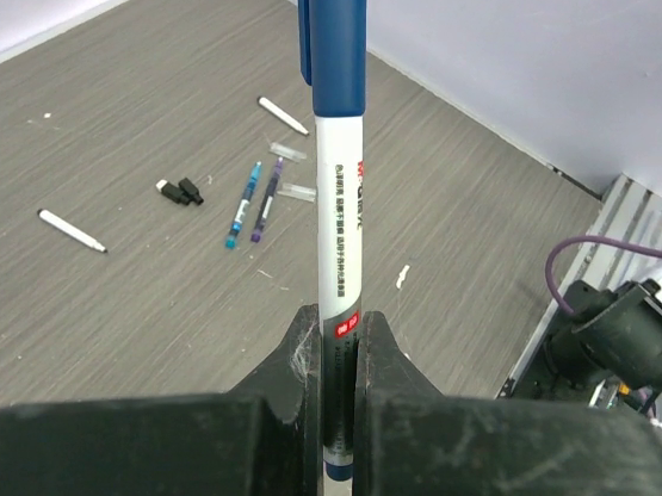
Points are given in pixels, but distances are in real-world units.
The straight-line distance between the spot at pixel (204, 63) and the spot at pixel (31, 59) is 21.1 cm.
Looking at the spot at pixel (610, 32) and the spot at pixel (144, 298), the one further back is the spot at pixel (610, 32).
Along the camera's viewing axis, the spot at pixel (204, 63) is 64.0 cm out.
